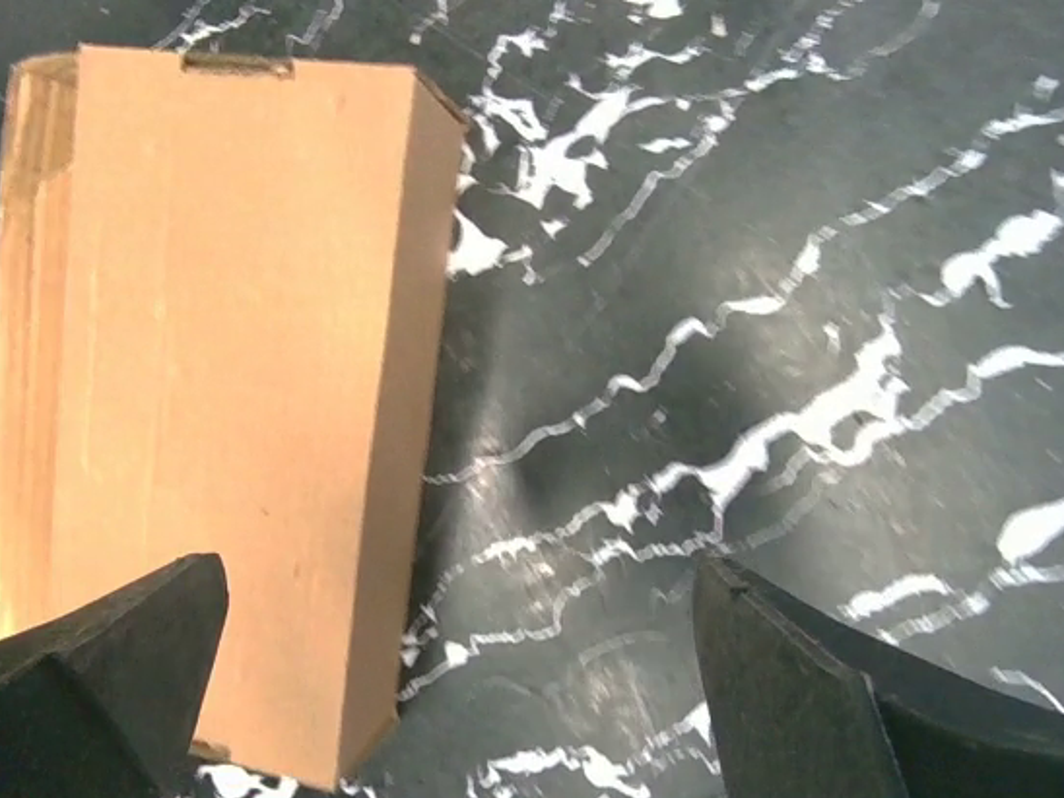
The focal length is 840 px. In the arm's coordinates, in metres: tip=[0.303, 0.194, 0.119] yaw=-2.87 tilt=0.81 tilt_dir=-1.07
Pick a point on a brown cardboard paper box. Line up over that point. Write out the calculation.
Brown cardboard paper box: pixel (230, 185)
Spot straight below the gripper: (547, 503)
Offset right in the image ≈ -0.069 m
Offset up in the image ≈ 0.084 m
Image right, in the arm's axes = (cos(yaw), sin(yaw)) = (cos(-2.87), sin(-2.87)) = (-0.963, -0.268)
Image up, in the arm's axes = (-sin(yaw), cos(yaw)) = (0.268, -0.963)
Move = offset right · image right + offset up · image up = -0.069 · (-0.963, -0.268) + 0.084 · (0.268, -0.963) = (0.089, -0.062) m
Goal = tip + move = (0.303, 0.194) + (0.089, -0.062) = (0.392, 0.132) m
Distance to move = √(0.089² + (-0.062)²) = 0.108 m
Lined up before moving (within 0.02 m)? 0.108 ≥ 0.02, so no
